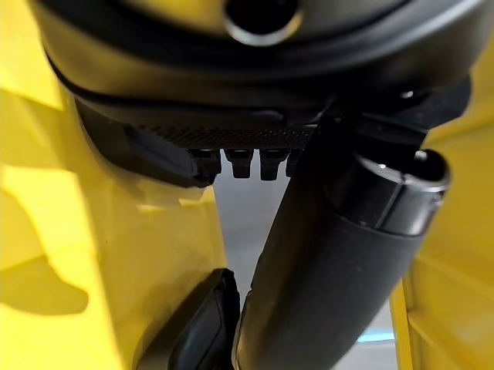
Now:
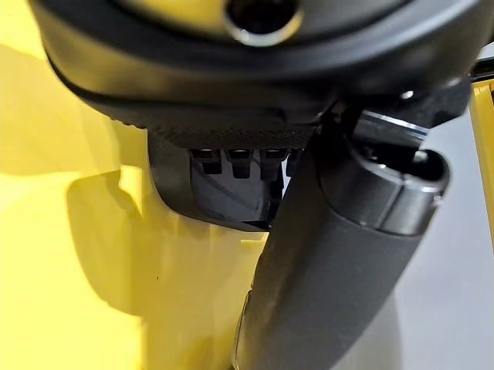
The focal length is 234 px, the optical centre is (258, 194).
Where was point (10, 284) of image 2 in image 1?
[12, 249]
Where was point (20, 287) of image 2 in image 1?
[19, 250]
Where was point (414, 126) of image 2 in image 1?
on the gripper
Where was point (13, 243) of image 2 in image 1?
[7, 223]
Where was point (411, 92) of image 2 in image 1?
on the gripper
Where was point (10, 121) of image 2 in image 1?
out of view
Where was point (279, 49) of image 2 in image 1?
on the gripper
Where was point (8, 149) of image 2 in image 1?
out of view
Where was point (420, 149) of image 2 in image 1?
on the gripper
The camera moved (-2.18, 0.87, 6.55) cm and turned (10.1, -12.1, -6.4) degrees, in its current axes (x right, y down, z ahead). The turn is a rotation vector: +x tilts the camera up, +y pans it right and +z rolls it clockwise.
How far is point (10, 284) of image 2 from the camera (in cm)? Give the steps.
Same point in image 1: (12, 249)
Lens distortion: small
Without the rotation = (12, 249) rotated by (-10.1, 12.1, 6.4) degrees = (85, 259)
Parallax in x = 85 - 10 = 75 px
Pixels from centre = 85 - 258 = -173 px
Depth = (focal length * move right - pixels from centre * move ahead) / parallax = (234 * (-2.18) - (-173) * 6.55) / 75 = (-510.12 - (-1133.15)) / 75 = 623.03 / 75 = 8.3 cm
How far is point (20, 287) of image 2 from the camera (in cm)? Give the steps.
Same point in image 1: (19, 250)
Lens distortion: small
Without the rotation = (19, 250) rotated by (-10.1, 12.1, 6.4) degrees = (90, 261)
Parallax in x = 90 - 20 = 70 px
Pixels from centre = 90 - 258 = -168 px
Depth = (focal length * move right - pixels from centre * move ahead) / parallax = (234 * (-2.18) - (-168) * 6.55) / 70 = (-510.12 - (-1100.4)) / 70 = 590.28 / 70 = 8.4 cm
